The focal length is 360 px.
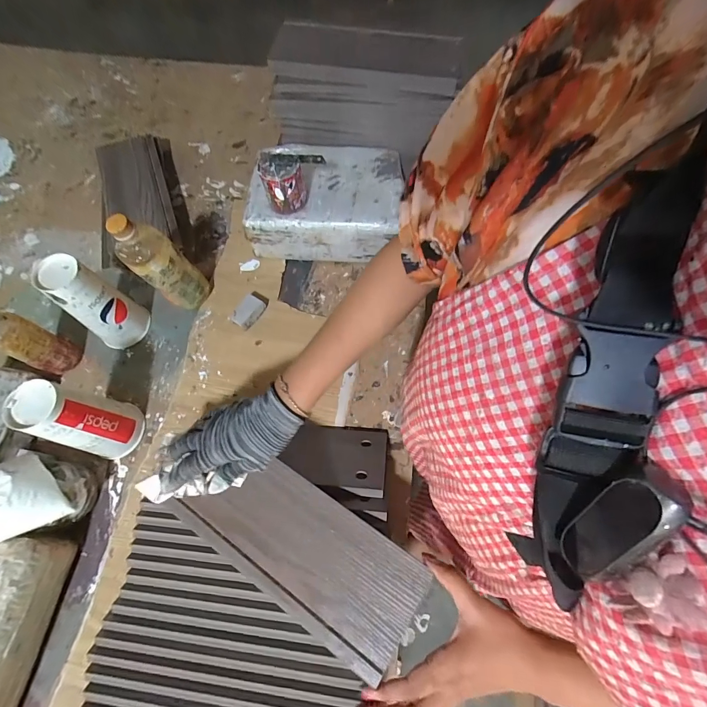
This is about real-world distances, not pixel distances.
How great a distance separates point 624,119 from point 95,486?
713 mm

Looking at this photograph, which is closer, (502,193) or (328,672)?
(502,193)

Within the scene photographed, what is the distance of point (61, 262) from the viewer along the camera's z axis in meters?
0.518

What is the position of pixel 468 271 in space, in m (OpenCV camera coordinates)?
(0.079, -0.056, 0.248)

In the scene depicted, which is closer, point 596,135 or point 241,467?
point 596,135

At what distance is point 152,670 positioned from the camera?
379mm

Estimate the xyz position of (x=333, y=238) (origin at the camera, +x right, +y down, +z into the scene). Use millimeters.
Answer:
(-36, -203, 633)

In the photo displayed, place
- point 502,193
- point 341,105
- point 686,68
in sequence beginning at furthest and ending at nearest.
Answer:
point 341,105
point 502,193
point 686,68

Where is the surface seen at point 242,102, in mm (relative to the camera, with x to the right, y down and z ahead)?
(-298, -673, 962)

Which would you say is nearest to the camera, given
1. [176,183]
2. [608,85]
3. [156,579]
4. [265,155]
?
[608,85]

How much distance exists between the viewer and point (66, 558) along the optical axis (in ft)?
1.614

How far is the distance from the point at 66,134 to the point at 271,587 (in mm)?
1101

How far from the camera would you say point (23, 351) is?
1.793 ft

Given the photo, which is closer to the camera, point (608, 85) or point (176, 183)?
point (608, 85)

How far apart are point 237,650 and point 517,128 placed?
523 mm

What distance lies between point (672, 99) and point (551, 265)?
7.4 centimetres

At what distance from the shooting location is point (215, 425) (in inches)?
16.23

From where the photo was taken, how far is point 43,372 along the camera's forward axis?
0.602 m

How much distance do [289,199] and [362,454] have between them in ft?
1.365

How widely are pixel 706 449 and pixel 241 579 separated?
16.94 inches

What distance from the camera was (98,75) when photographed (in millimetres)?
946

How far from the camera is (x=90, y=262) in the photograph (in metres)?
0.729

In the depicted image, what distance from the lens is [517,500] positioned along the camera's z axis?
0.700ft
